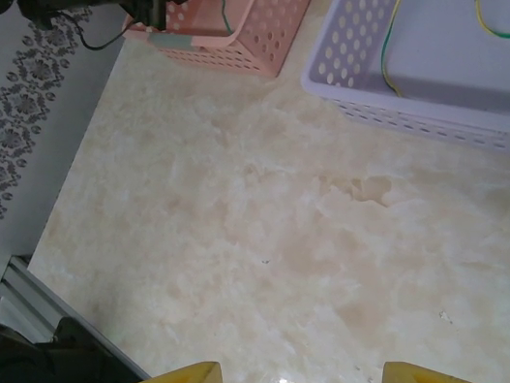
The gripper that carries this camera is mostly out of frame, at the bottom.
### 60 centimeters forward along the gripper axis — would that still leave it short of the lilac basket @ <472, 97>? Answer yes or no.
No

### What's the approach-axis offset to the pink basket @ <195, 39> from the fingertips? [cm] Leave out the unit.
37.7

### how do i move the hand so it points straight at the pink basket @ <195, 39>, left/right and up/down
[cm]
10.8 to the left, then 8.6 up

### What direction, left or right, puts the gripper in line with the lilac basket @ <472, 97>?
right

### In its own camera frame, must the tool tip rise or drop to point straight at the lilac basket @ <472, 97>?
up

